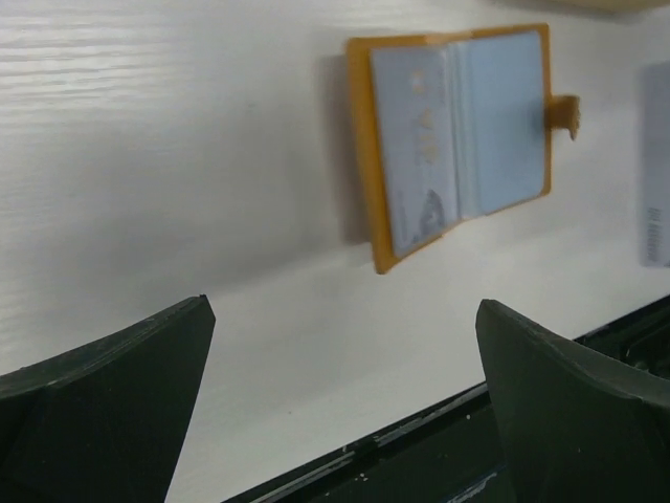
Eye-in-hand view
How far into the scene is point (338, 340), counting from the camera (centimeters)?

~24.9 centimeters

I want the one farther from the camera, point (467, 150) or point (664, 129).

Point (467, 150)

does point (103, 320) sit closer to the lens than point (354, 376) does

Yes

